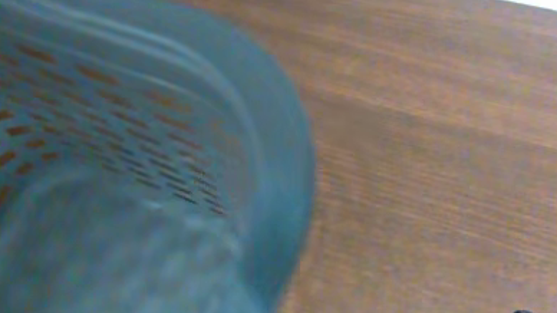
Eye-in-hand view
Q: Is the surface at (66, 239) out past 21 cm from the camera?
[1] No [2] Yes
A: [2] Yes
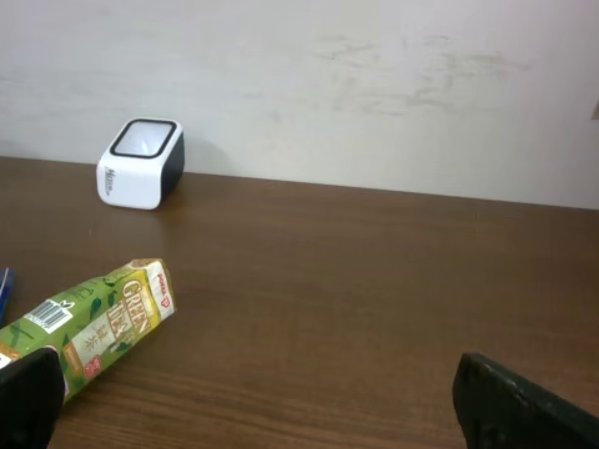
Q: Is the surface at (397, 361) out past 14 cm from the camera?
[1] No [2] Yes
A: [2] Yes
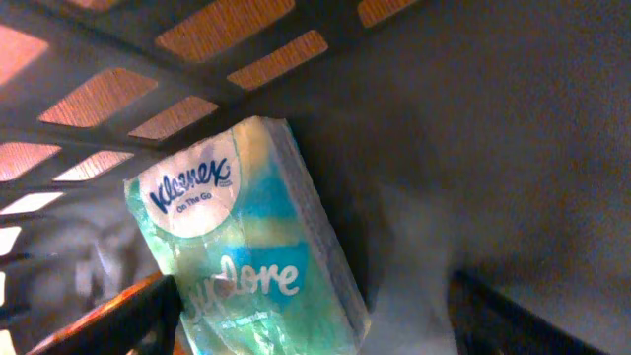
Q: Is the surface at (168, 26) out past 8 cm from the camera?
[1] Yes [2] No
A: [2] No
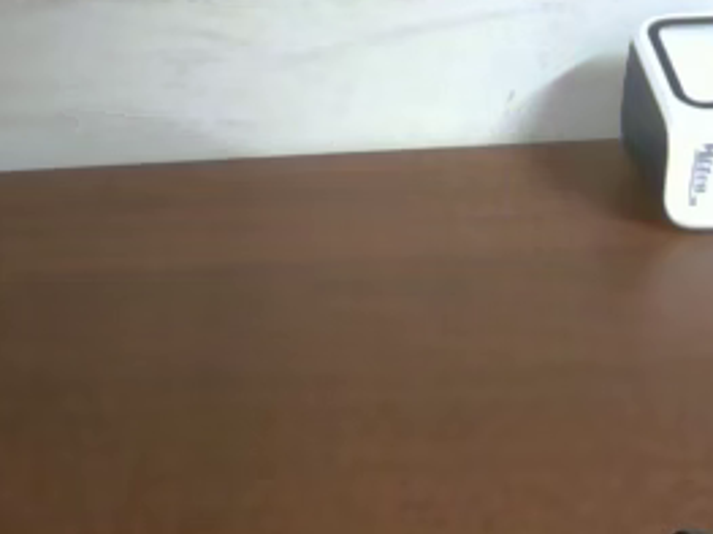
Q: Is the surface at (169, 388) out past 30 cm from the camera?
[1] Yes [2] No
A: [1] Yes
